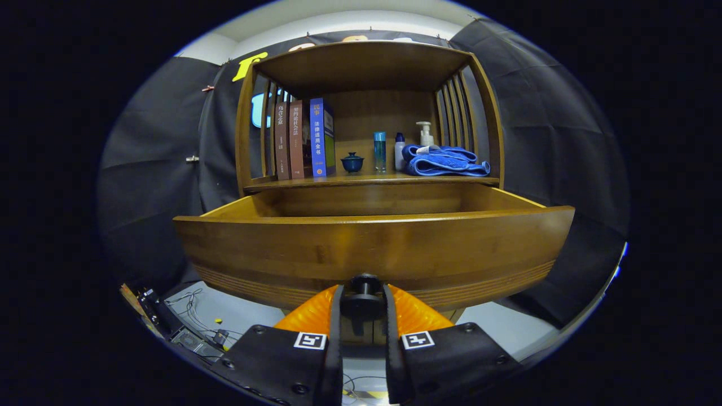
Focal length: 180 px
**Question:** What depth would a depth sensor at the camera report for the spot at x=291, y=87 in inches?
**Answer:** 17.3

**Question:** does the camera sit more than 7 inches from the countertop at x=372, y=180
Return a boolean.
**Answer:** True

**Question:** Tell me how far into the scene the wooden drawer at x=372, y=248 sits, measured from the camera. I need it in inches.
**Answer:** 5.9

**Question:** How far apart are the wooden drawer at x=372, y=248 and the spot at x=400, y=104 in real space, point to point in inches?
**Answer:** 25.2

**Question:** quick q: the spot at x=452, y=244 farther from cam than the spot at x=289, y=208? Return a boolean.
**Answer:** False

**Question:** Quick sanity check: the spot at x=430, y=314 more than 2 inches out from the camera? Return a boolean.
**Answer:** True

